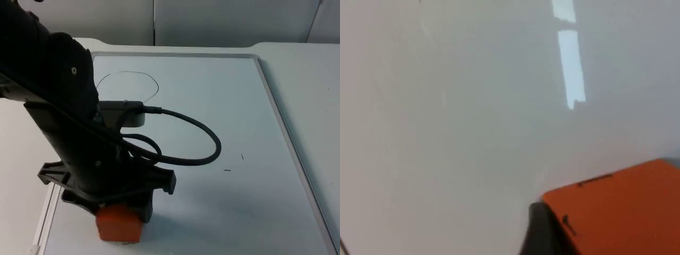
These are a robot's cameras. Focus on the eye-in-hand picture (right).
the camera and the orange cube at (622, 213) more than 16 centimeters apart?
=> Nope
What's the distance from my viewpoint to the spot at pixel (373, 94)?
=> Around 11.2 centimeters
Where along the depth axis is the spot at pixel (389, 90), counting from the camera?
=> Around 11.3 centimeters
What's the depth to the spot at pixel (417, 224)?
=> Around 12.9 centimeters
